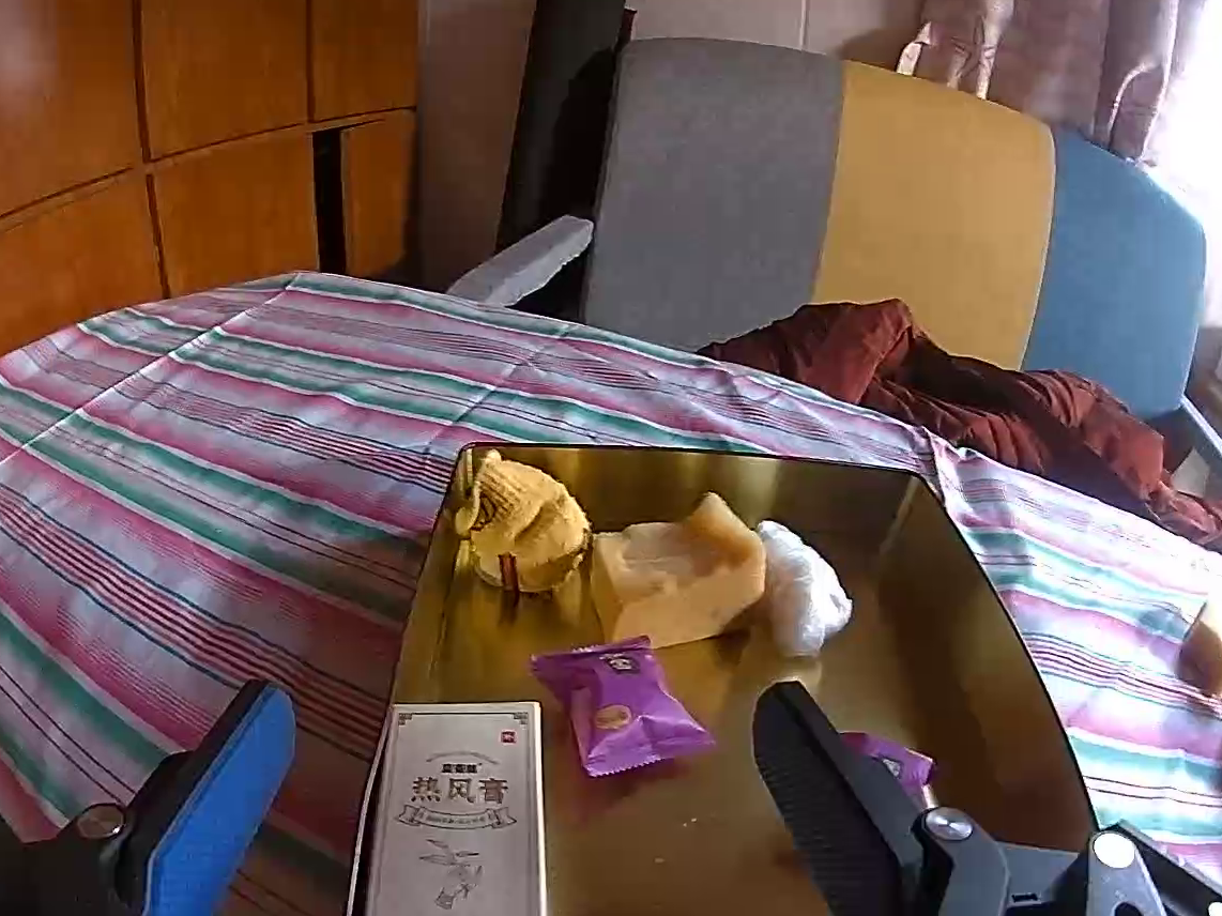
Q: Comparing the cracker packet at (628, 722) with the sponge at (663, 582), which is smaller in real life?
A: the cracker packet
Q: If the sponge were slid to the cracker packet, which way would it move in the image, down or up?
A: down
